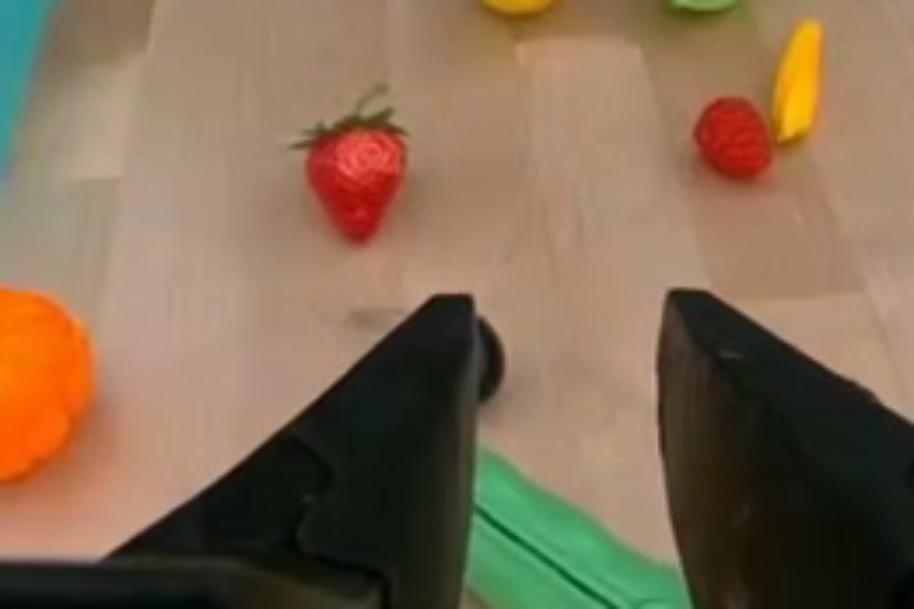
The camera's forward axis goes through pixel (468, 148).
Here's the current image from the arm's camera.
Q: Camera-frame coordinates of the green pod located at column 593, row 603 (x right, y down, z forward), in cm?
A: 2.7, 10.0, 24.8
